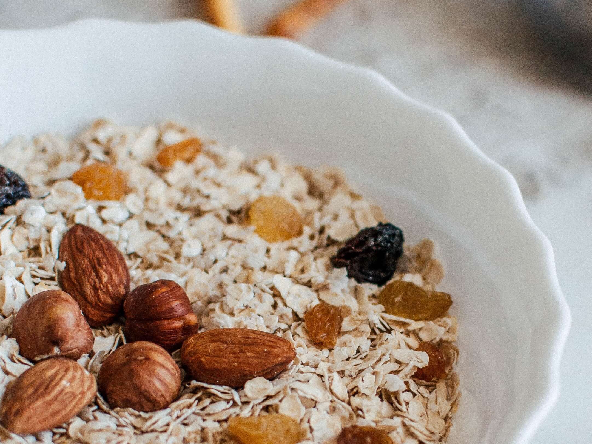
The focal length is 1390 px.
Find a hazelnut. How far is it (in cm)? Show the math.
Pixel: (139, 378)
Endpoints: (98, 375), (180, 380)
Span in the image = √((180 - 98)² + (380 - 375)²) = 82 px
Actual span ≈ 1.6 cm
Depth = focal length × actual span / span in the image = 1390 × 1.6 / 82 = 27.1 cm
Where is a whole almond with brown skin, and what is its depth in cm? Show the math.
Pixel: (236, 356)
Endpoints: (181, 356), (295, 354)
Span in the image = √((295 - 181)² + (356 - 354)²) = 114 px
Actual span ≈ 2.3 cm
Depth = focal length × actual span / span in the image = 1390 × 2.3 / 114 = 28.0 cm
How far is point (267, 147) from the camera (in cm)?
33.6
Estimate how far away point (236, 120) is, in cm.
33.7
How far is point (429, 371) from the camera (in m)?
0.291
